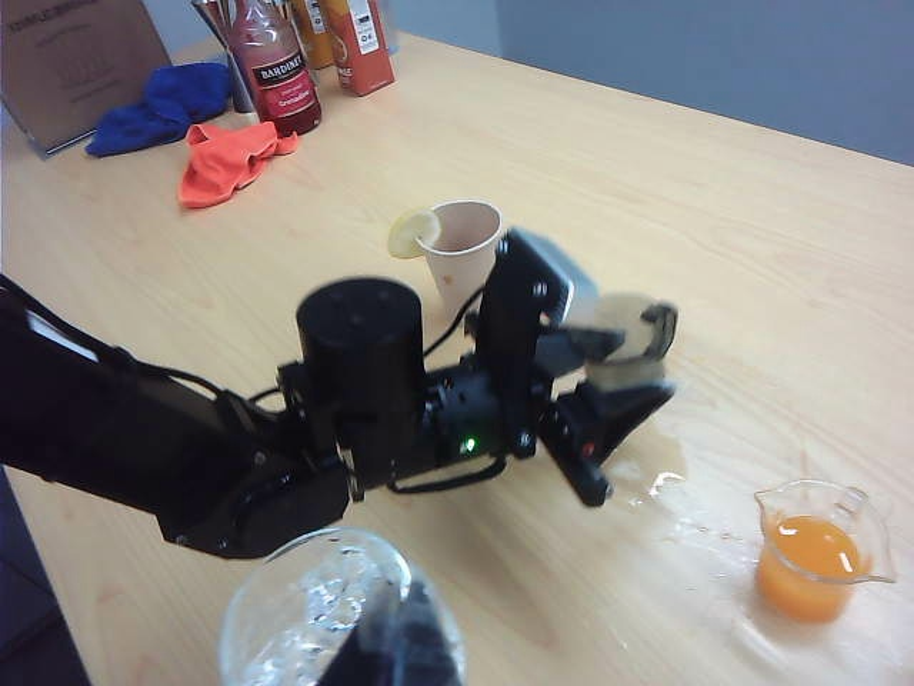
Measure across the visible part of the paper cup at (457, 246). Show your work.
True size ≈ 8.4 cm
Opposite edges: (438, 289), (479, 200)
Size in the image = √((479 − 438)² + (289 − 200)²) = 98 px
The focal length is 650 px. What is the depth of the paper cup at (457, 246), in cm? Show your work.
Depth = focal length × true size / size in the image = 650 × 8.4 / 98 = 55.7 cm
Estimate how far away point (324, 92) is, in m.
1.015
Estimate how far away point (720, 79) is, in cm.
185.9
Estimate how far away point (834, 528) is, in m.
0.361
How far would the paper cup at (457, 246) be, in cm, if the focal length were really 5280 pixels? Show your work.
Depth = focal length × true size / size in the image = 5280 × 8.4 / 98 = 452.6 cm
